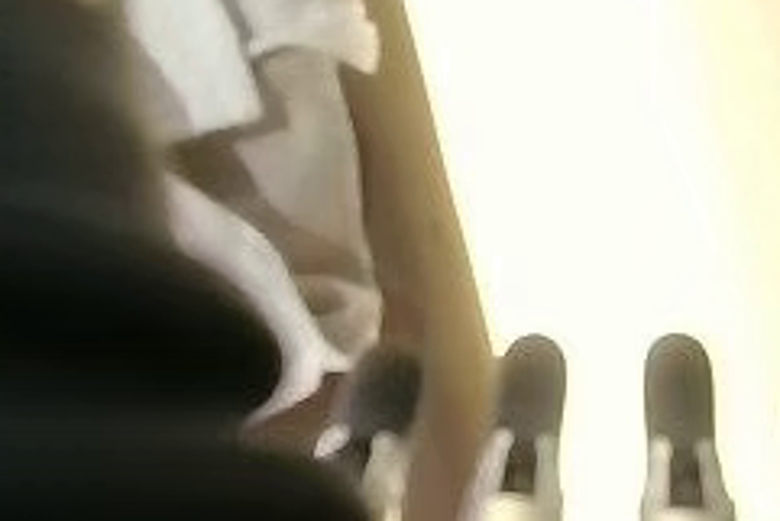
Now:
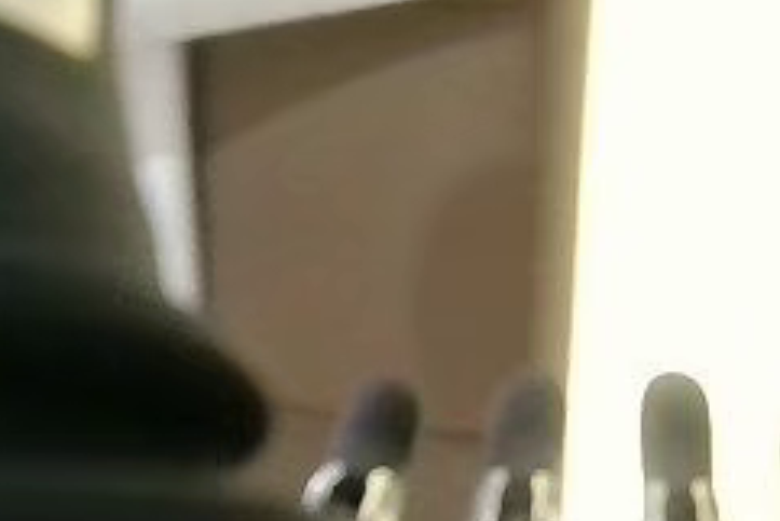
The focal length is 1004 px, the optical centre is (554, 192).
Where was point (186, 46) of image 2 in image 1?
hidden
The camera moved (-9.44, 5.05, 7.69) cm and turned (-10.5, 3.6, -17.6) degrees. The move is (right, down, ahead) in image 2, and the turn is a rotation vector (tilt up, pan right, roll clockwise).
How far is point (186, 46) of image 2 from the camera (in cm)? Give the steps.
Same point in image 1: hidden, so can't triangulate
Depth: about 50.0 cm
